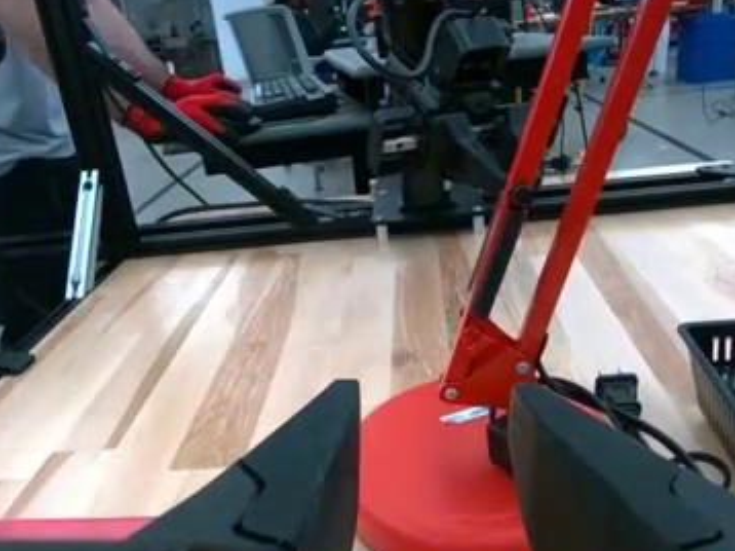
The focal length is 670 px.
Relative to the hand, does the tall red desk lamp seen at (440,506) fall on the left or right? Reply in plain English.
Confirmed: right.
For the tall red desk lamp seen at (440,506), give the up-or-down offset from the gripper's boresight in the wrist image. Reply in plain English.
Moving 145 millimetres down aligns it.
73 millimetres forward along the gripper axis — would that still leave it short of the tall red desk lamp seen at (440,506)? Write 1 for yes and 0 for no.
1
